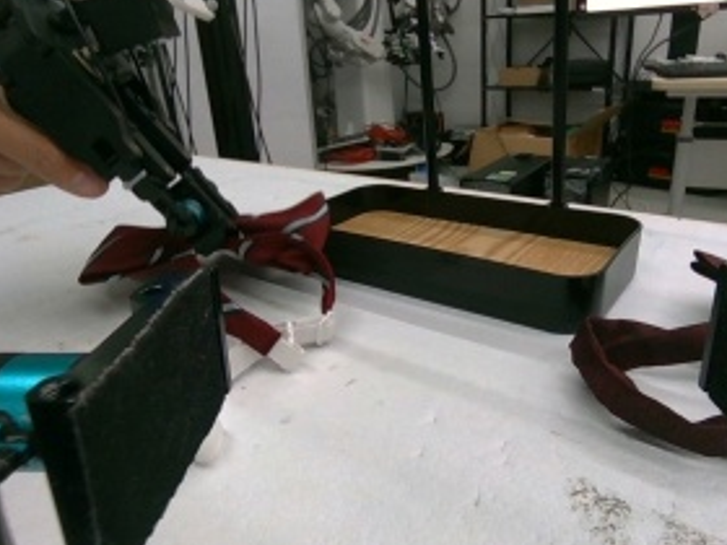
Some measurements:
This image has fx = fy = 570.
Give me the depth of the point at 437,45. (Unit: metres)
3.123 m.
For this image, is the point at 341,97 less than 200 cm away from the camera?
No.
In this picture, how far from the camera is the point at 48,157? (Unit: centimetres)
25.6 cm.
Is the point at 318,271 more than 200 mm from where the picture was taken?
Yes.
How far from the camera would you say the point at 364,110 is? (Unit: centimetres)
308.6 cm.
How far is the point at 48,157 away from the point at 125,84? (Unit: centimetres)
6.2 cm.
